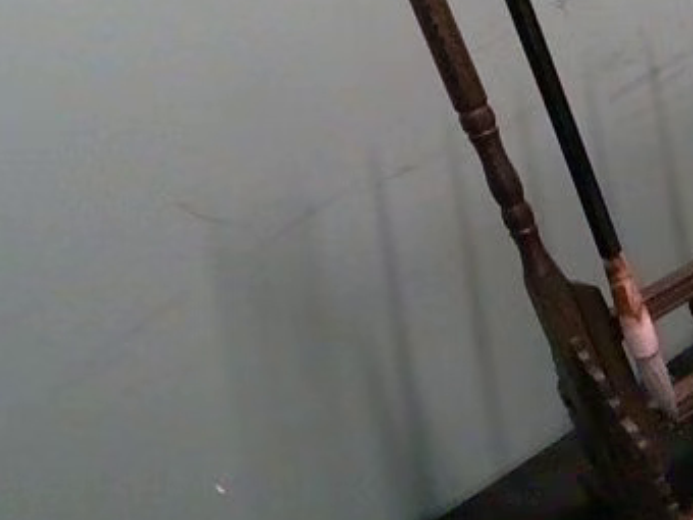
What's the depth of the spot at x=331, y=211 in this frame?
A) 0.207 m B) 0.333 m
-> B)
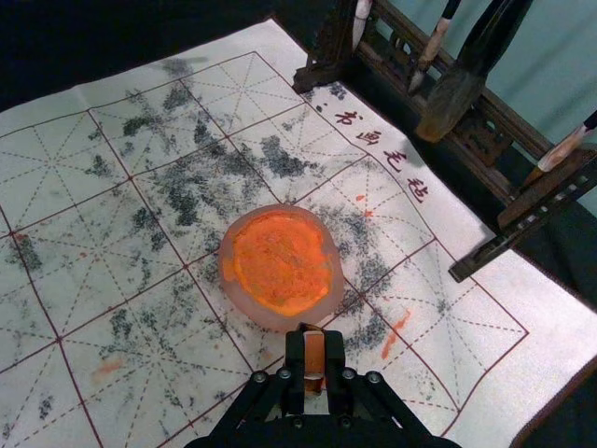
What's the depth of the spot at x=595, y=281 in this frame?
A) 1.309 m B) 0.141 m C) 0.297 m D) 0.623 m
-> C)
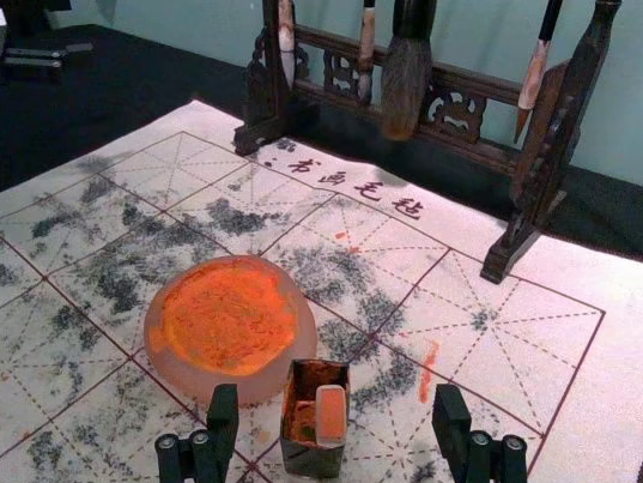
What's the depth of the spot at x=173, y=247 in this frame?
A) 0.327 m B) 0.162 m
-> A)
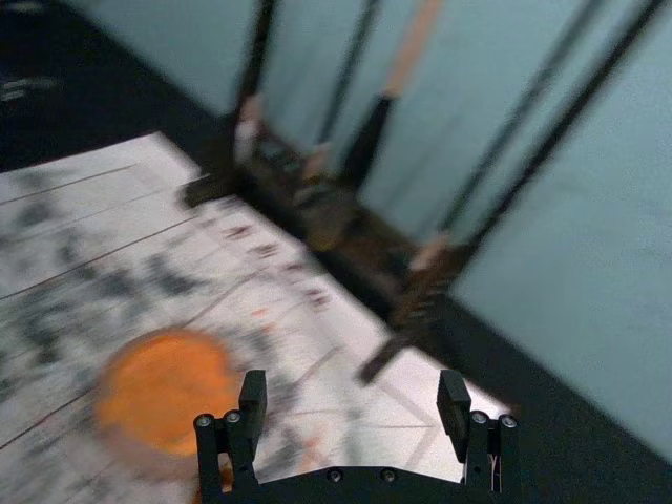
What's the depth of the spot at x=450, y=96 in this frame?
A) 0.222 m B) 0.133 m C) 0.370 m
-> C)
